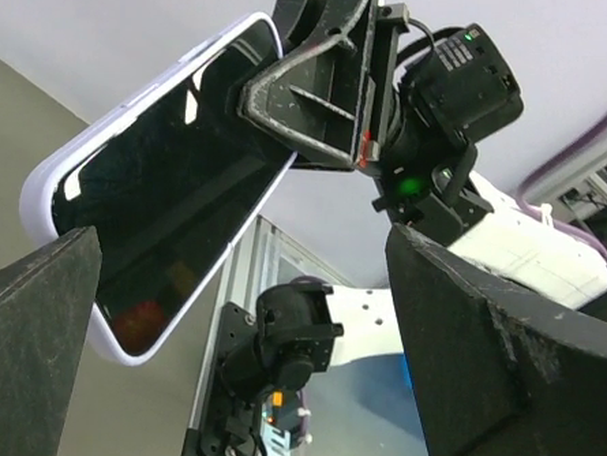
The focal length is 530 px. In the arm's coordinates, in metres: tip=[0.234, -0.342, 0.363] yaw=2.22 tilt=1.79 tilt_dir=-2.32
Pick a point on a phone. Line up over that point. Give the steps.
Phone: pixel (169, 178)
Going straight down, the gripper lands at: (148, 331)
Error right in the image ≈ -0.017 m, ignoring height (the point only appears right of the landing spot because of the viewpoint)
Error up in the image ≈ 0.038 m
Image right, in the arm's axes = (cos(yaw), sin(yaw)) = (cos(2.22), sin(2.22)) = (-0.605, 0.797)
Image up, in the arm's axes = (-sin(yaw), cos(yaw)) = (-0.797, -0.605)
Move = error right × image right + error up × image up = -0.017 × (-0.605, 0.797) + 0.038 × (-0.797, -0.605) = (-0.020, -0.037) m
New position = tip + move = (0.234, -0.342) + (-0.020, -0.037) = (0.214, -0.379) m
Length of the move = √((-0.020)² + (-0.037)²) = 0.042 m
Lined up already (within 0.02 m)? 0.042 ≥ 0.02, so no
